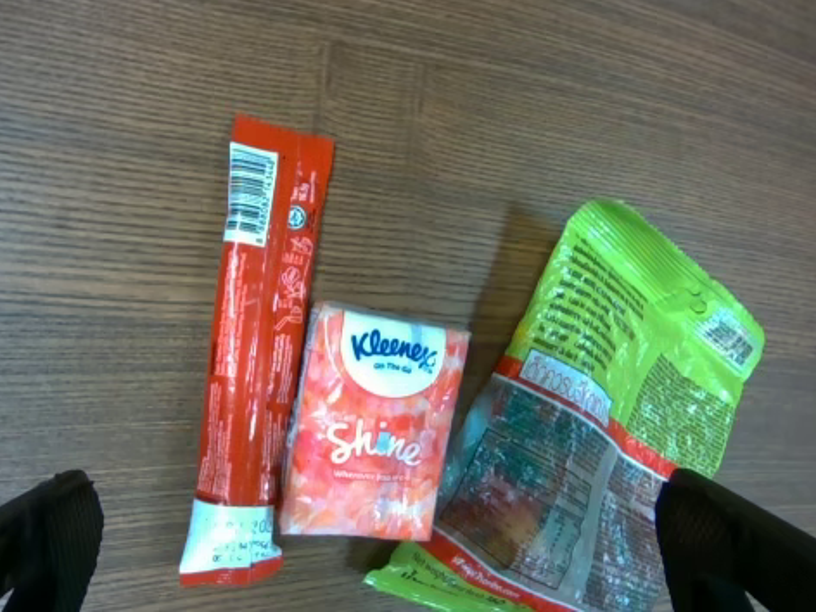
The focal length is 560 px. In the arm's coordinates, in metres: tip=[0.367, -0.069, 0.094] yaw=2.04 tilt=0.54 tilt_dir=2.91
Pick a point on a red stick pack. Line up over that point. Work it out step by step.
Red stick pack: at (282, 159)
Where the gripper would land: (275, 390)
Gap right in the image ≈ 0.004 m
Gap up in the image ≈ 0.076 m
Image right, in the arm's axes = (cos(yaw), sin(yaw)) = (cos(2.04), sin(2.04)) = (-0.452, 0.892)
Image up, in the arm's axes = (-sin(yaw), cos(yaw)) = (-0.892, -0.452)
Move = gap right × image right + gap up × image up = 0.004 × (-0.452, 0.892) + 0.076 × (-0.892, -0.452) = (-0.070, -0.031) m
Target = tip + move = (0.367, -0.069) + (-0.070, -0.031) = (0.297, -0.100) m
Distance to move = √((-0.070)² + (-0.031)²) = 0.077 m
Lined up to begin with (within 0.02 m)? 0.077 ≥ 0.02, so no
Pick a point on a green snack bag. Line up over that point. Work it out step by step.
Green snack bag: at (605, 405)
Where the gripper would land: (275, 390)
Gap right in the image ≈ 0.129 m
Gap up in the image ≈ -0.014 m
Image right, in the arm's axes = (cos(yaw), sin(yaw)) = (cos(2.04), sin(2.04)) = (-0.452, 0.892)
Image up, in the arm's axes = (-sin(yaw), cos(yaw)) = (-0.892, -0.452)
Move = gap right × image right + gap up × image up = 0.129 × (-0.452, 0.892) + (-0.014) × (-0.892, -0.452) = (-0.046, 0.121) m
Target = tip + move = (0.367, -0.069) + (-0.046, 0.121) = (0.321, 0.052) m
Distance to move = √((-0.046)² + 0.121²) = 0.129 m
Lined up to begin with (within 0.02 m)? 0.129 ≥ 0.02, so no
